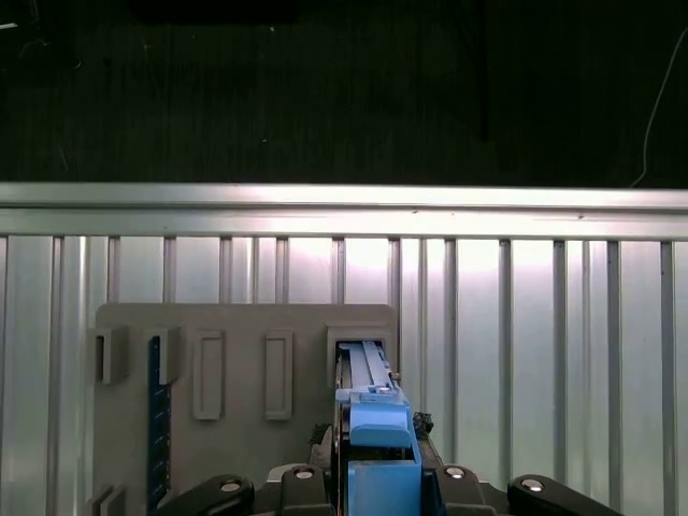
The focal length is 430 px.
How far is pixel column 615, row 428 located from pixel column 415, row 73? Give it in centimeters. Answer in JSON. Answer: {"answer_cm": 104.3}
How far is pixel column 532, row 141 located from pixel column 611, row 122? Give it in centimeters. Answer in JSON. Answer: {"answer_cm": 22.8}
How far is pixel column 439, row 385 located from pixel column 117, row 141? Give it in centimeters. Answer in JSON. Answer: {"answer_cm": 112.8}
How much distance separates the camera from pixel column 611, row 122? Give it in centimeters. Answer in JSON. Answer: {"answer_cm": 114.4}
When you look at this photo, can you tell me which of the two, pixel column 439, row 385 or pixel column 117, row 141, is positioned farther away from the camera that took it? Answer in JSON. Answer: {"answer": "pixel column 117, row 141"}
